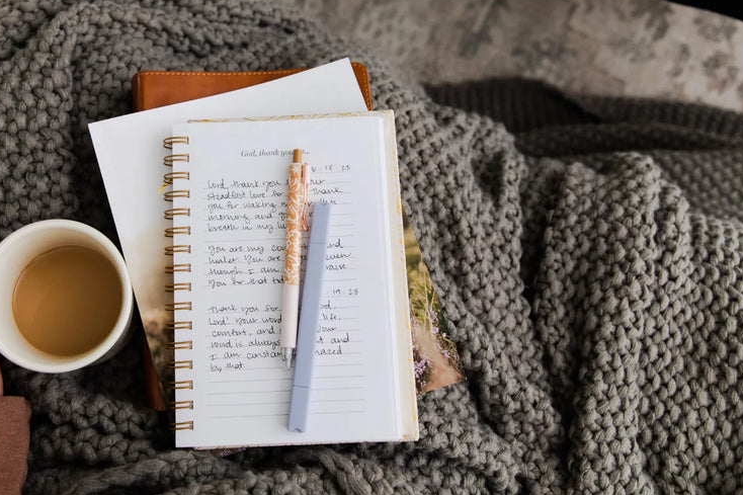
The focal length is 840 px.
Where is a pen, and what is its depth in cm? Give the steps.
Position in the image: (309, 318)
Opposite edges: (296, 429), (324, 202)
Apparent span = √((324 - 296)² + (429 - 202)²) = 229 px
True span ≈ 14.2 cm
Depth = focal length × true span / apparent span = 840 × 14.2 / 229 = 52.1 cm
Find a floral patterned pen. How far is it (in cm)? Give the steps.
Position in the image: (293, 254)
Opposite edges: (285, 368), (299, 150)
Apparent span = √((299 - 285)² + (368 - 150)²) = 218 px
True span ≈ 13.7 cm
Depth = focal length × true span / apparent span = 840 × 13.7 / 218 = 52.8 cm
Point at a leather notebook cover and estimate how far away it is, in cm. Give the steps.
Position in the image: (212, 85)
Opposite edges: (133, 89), (366, 76)
Apparent span = √((366 - 133)² + (89 - 76)²) = 233 px
True span ≈ 15.7 cm
Depth = focal length × true span / apparent span = 840 × 15.7 / 233 = 56.6 cm
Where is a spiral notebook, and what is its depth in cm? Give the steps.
Position in the image: (249, 281)
Opposite edges: (275, 117), (299, 442)
Apparent span = √((299 - 275)² + (442 - 117)²) = 326 px
True span ≈ 20.6 cm
Depth = focal length × true span / apparent span = 840 × 20.6 / 326 = 53.1 cm
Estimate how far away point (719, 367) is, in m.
0.554
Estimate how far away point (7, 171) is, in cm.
54.8
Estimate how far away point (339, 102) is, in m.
0.560
